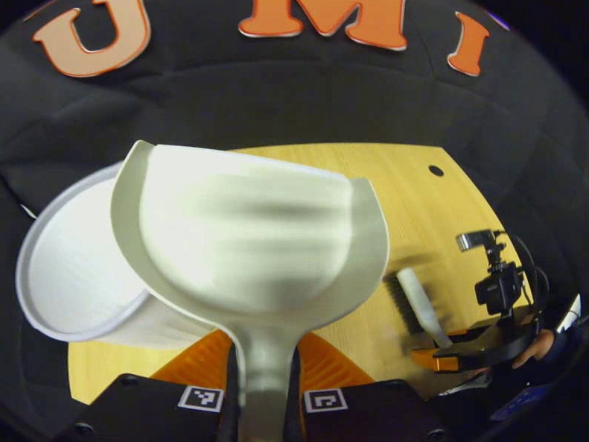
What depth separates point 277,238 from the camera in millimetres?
166

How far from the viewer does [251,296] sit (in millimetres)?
141

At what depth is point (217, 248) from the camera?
15.1 centimetres

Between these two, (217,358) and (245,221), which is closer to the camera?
(217,358)

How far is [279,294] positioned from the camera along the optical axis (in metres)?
0.15

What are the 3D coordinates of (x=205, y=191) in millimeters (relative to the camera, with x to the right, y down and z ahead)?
(-63, -24, 160)

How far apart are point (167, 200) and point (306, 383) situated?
0.500 ft

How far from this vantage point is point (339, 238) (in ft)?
0.58

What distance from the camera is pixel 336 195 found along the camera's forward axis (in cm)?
18.6

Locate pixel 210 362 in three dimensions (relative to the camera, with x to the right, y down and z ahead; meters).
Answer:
(-0.036, 0.073, 0.085)

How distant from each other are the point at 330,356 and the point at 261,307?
5.7 centimetres

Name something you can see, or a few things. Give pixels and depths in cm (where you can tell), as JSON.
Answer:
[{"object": "garbage bin", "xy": [83, 287]}, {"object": "desk", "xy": [424, 205]}, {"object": "dustpan", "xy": [249, 242], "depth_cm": 16.0}]

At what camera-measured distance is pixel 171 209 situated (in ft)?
0.49

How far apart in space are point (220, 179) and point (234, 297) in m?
0.09

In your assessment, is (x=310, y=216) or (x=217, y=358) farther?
(x=310, y=216)

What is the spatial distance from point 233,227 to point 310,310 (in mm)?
81

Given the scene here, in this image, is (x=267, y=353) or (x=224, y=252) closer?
(x=267, y=353)

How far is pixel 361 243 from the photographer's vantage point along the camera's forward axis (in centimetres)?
17.0
